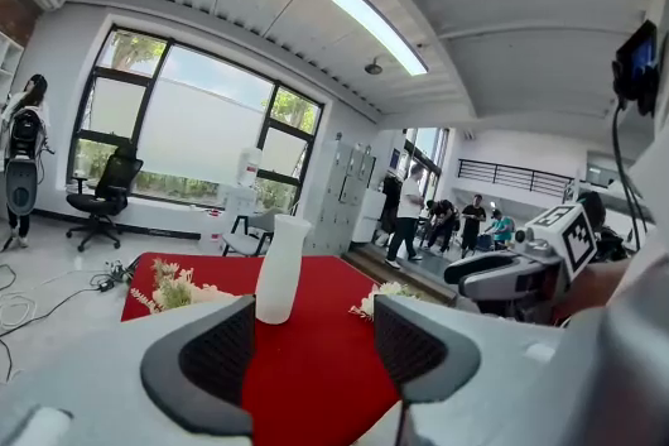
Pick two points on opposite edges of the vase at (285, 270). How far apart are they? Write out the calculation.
Real size: about 8.5 cm
Endpoints: (262, 265), (300, 274)
Size in the image = sqrt((300 - 262)^2 + (274 - 265)^2) = 39 px
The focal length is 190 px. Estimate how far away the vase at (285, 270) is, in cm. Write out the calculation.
Distance from the camera = focal length * real size / size in the image = 190 * 8.5 / 39 = 41.4 cm
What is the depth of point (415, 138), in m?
4.579
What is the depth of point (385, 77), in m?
2.450
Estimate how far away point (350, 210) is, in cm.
327.2
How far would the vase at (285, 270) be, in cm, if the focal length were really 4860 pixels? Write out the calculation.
Distance from the camera = focal length * real size / size in the image = 4860 * 8.5 / 39 = 1059.2 cm
